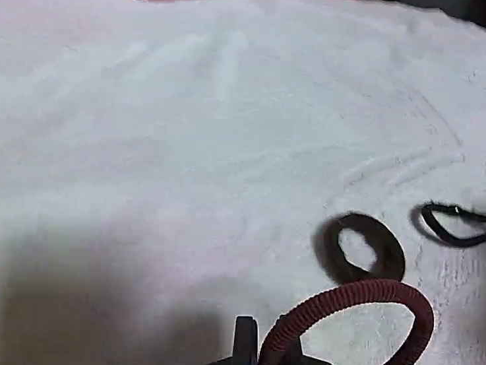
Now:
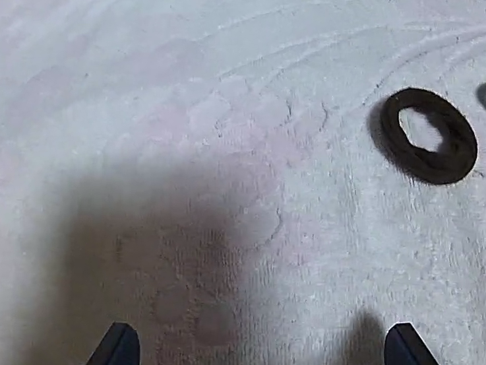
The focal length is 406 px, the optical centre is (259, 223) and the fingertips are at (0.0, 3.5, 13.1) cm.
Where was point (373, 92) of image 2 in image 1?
[318, 212]
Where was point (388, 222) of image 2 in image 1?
[322, 329]
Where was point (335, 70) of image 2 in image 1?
[286, 188]
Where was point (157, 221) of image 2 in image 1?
[117, 313]
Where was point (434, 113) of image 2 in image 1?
[371, 234]
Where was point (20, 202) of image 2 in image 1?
out of view
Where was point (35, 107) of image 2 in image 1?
[1, 180]
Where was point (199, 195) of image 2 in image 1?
[155, 294]
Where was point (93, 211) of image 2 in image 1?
[56, 296]
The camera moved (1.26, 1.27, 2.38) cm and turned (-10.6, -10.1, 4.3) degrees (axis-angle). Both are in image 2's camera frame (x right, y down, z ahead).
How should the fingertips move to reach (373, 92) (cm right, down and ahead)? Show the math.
Same point in image 1: (318, 212)
Lens distortion: too large to triangulate
Depth by eye ≈ 18.5 cm
Right of the camera ≈ 5.6 cm
Down from the camera ≈ -6.4 cm
Offset = (right, down, depth) - fingertips = (5.6, -6.4, 18.5) - (0.0, 3.5, 13.1) = (5.6, -9.9, 5.4) cm
Is that point where the fingertips would close? no
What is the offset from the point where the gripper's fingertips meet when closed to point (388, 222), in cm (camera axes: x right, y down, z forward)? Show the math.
Same point in image 1: (322, 329)
Lens distortion: too large to triangulate
Depth by eye ≈ 15.0 cm
Right of the camera = (x - centre x) · depth / focal length = (388 - 259) · 15.0 / 406 = 4.8 cm
Down from the camera = (y - centre y) · depth / focal length = (222 - 223) · 15.0 / 406 = 0.0 cm
Offset = (right, down, depth) - fingertips = (4.8, 0.0, 15.0) - (0.0, 3.5, 13.1) = (4.8, -3.5, 1.9) cm
Is that point where the fingertips would close? no
